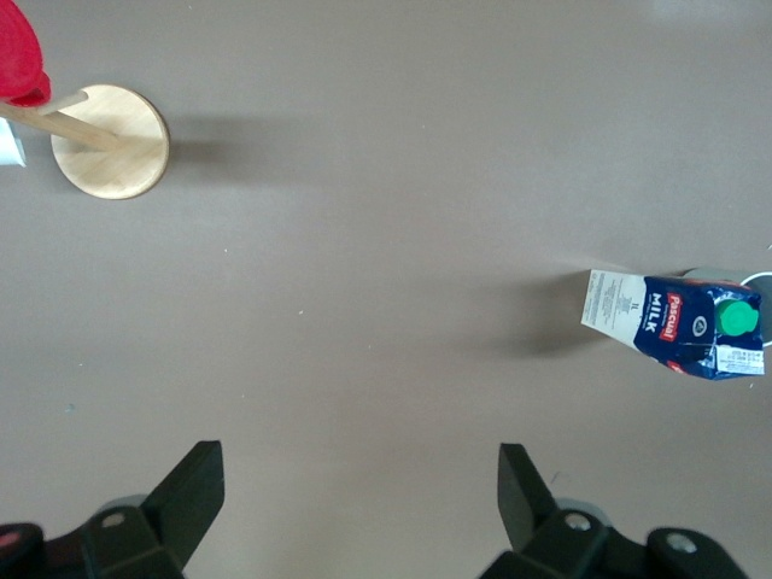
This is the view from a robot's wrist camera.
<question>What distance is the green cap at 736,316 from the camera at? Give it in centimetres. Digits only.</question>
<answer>39.3</answer>
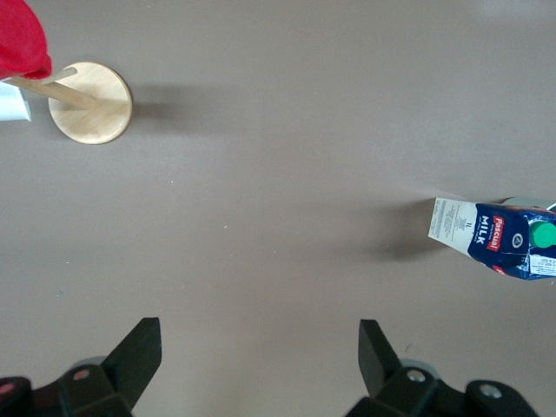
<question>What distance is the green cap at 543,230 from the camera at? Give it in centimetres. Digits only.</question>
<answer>38.8</answer>
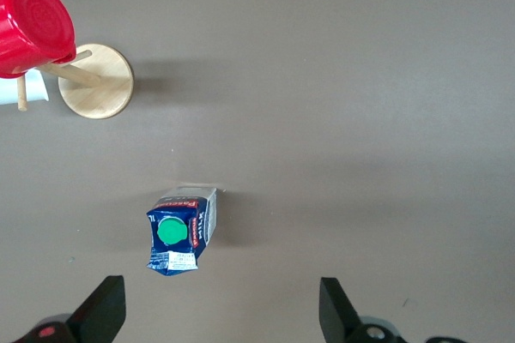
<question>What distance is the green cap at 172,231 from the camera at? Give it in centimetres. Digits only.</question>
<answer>39.9</answer>
